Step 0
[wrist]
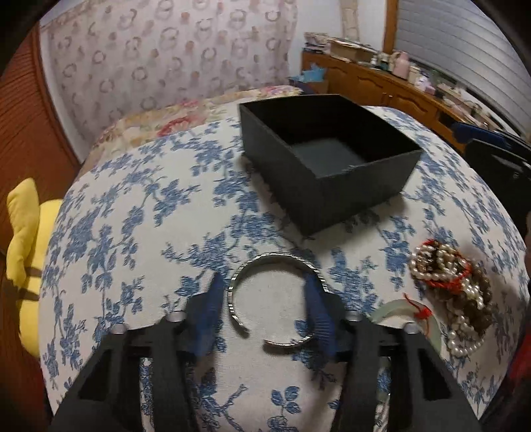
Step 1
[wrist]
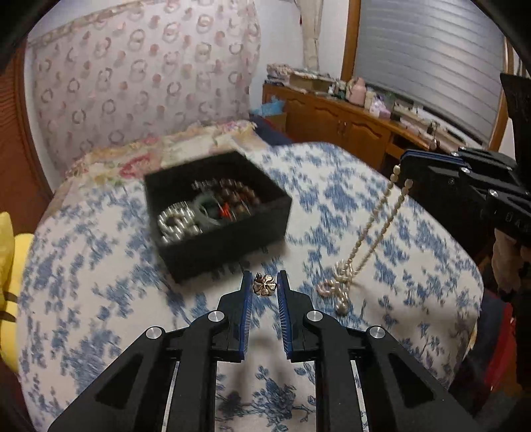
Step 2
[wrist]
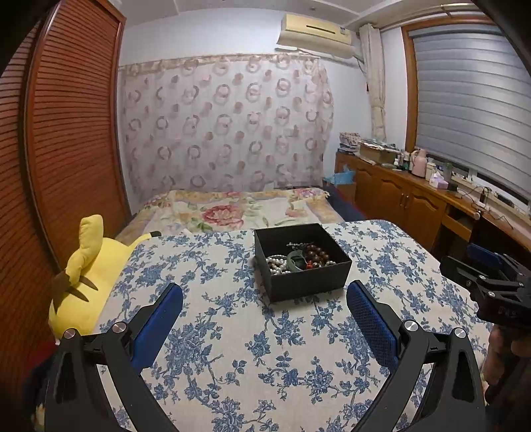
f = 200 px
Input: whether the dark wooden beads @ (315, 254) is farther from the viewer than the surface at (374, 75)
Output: No.
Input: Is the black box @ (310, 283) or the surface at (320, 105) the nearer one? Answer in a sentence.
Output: Between the surface at (320, 105) and the black box @ (310, 283), the nearer to the camera turns out to be the black box @ (310, 283).
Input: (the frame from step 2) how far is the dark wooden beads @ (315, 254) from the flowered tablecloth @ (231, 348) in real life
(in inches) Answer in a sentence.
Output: In the real scene, the flowered tablecloth @ (231, 348) and the dark wooden beads @ (315, 254) are separated by 8.6in, point to point.
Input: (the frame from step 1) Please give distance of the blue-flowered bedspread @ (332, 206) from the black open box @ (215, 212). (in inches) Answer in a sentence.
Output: The actual distance between the blue-flowered bedspread @ (332, 206) and the black open box @ (215, 212) is close to 6.3in.
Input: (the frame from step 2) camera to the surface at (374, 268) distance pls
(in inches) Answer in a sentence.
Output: The surface at (374, 268) is at a depth of 13.9in.
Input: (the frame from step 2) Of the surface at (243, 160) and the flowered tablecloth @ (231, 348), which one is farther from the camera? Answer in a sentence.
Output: Of the pair the flowered tablecloth @ (231, 348) and the surface at (243, 160), the one farther out is the surface at (243, 160).
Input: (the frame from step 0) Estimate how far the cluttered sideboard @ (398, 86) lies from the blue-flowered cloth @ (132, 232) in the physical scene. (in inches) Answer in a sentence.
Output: The segment joining the blue-flowered cloth @ (132, 232) and the cluttered sideboard @ (398, 86) has a length of 62.4in.
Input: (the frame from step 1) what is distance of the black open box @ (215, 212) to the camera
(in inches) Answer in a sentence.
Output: In camera coordinates, the black open box @ (215, 212) has a depth of 8.8in.
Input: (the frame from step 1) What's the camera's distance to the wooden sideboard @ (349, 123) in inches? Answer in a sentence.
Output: Seen from the camera, the wooden sideboard @ (349, 123) lies at a depth of 49.3in.
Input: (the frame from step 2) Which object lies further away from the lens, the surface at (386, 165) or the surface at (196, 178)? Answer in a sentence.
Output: Of the surface at (386, 165) and the surface at (196, 178), the more distant from the viewpoint is the surface at (196, 178).
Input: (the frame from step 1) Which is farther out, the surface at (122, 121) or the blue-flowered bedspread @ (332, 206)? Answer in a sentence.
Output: Of the surface at (122, 121) and the blue-flowered bedspread @ (332, 206), the camera is farther from the surface at (122, 121).
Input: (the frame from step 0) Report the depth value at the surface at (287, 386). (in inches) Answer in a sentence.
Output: The surface at (287, 386) is at a depth of 3.5in.
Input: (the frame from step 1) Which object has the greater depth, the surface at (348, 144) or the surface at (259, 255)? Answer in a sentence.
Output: Looking at the surface at (348, 144) and the surface at (259, 255), the one further back is the surface at (348, 144).
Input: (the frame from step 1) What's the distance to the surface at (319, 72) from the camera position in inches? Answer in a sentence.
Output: The camera sees the surface at (319, 72) at a depth of 63.7in.
